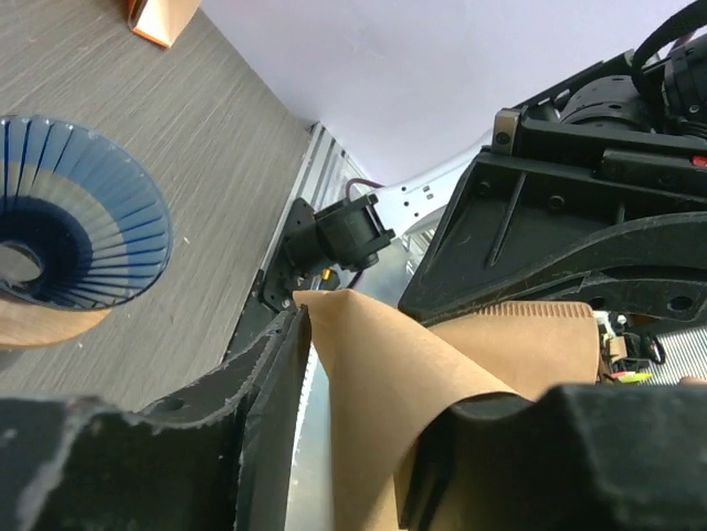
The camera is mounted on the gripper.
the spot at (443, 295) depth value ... 15 centimetres
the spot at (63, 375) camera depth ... 34 centimetres
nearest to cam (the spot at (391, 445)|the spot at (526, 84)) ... the spot at (391, 445)
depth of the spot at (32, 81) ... 40 centimetres
